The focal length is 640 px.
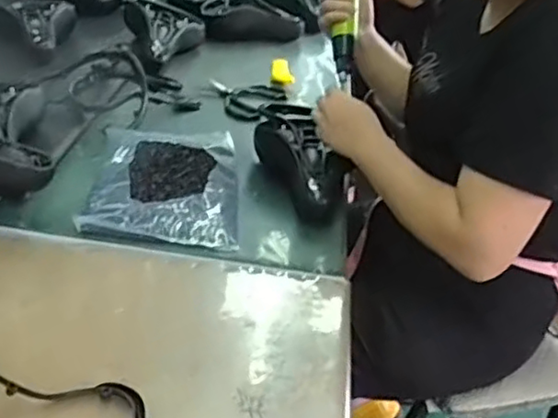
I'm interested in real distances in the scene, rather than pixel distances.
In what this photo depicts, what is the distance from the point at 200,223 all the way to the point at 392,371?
1.123 feet

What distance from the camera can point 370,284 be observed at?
2.964 feet

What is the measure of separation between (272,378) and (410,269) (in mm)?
298

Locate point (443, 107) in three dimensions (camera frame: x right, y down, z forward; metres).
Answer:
(0.206, -0.126, 0.833)

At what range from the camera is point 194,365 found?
678 mm

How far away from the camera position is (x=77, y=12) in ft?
4.632

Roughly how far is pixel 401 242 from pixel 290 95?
0.547 metres

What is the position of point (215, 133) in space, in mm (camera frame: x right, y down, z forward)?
(-109, -128, 1102)

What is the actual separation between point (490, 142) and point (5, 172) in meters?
0.606

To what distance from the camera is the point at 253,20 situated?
148.0 cm

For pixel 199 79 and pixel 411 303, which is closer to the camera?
pixel 411 303

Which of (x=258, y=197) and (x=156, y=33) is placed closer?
(x=258, y=197)

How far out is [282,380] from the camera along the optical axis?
2.208ft

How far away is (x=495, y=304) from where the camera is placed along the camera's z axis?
0.892 m

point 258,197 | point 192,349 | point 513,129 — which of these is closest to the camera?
point 192,349

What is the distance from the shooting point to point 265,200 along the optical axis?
0.969m

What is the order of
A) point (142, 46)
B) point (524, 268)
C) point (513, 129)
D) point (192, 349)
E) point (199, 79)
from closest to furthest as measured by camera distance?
point (192, 349) < point (513, 129) < point (524, 268) < point (142, 46) < point (199, 79)

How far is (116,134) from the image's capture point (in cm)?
107.6

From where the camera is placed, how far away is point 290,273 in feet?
2.759

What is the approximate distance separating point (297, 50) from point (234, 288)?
0.927m

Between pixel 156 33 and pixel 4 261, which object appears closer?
pixel 4 261

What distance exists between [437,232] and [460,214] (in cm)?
4.0

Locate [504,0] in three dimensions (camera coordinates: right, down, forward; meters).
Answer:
(0.279, -0.258, 0.838)
